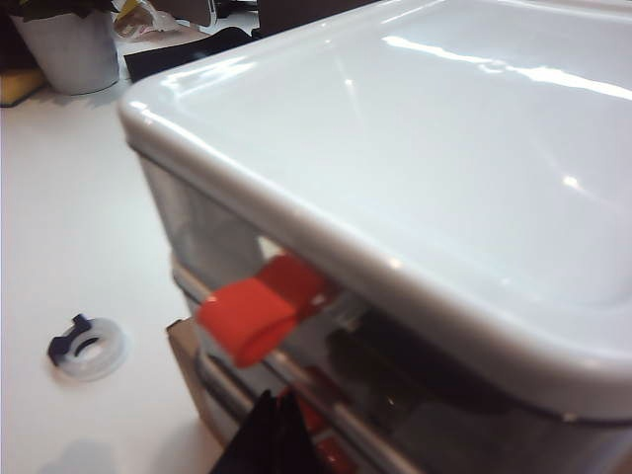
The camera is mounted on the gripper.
Q: How far away does point (x=58, y=131) sit from the point where this was shot? Give it in mm. Return JSON.
A: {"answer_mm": 687}
Q: How far is point (x=169, y=293) from me, looking through this camera? Give it in mm. Return JSON.
A: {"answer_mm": 407}
Q: I'm wondering how far the table at pixel (x=59, y=197) is from point (x=169, y=293). Give it in mm. Return JSON.
A: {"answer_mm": 241}
Q: Compared with point (x=189, y=413), is the table at pixel (x=59, y=197) farther from the camera? Return JSON.
A: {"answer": true}
